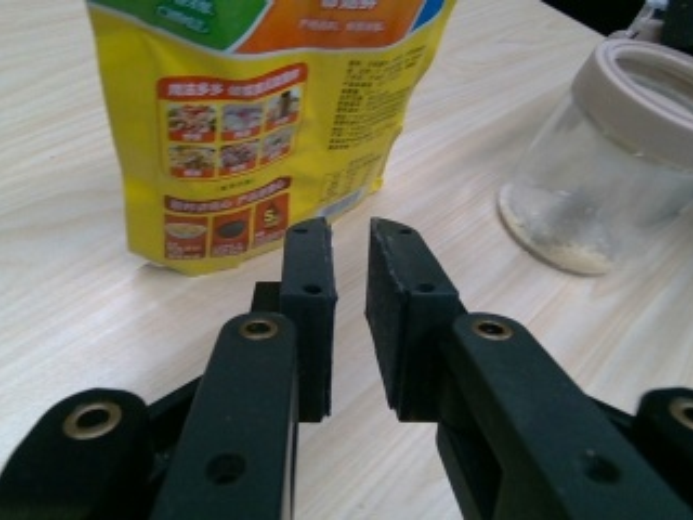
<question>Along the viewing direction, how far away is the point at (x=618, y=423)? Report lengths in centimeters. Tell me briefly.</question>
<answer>It's 6.7 cm away.</answer>
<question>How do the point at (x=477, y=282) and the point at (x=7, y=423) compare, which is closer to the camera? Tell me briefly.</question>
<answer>Going with the point at (x=7, y=423).</answer>
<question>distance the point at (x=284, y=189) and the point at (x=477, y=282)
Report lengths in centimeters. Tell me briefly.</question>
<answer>Somewhere around 11.3 cm.</answer>
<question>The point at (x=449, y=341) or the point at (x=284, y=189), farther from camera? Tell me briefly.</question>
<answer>Probably the point at (x=284, y=189).</answer>
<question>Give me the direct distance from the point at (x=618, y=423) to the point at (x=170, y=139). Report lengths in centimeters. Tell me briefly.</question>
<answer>Best guess: 13.5 cm.</answer>
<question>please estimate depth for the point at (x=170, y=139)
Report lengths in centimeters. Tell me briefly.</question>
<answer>Approximately 14.5 cm.</answer>
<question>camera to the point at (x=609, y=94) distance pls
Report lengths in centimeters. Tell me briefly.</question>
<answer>I'd estimate 20.7 cm.</answer>
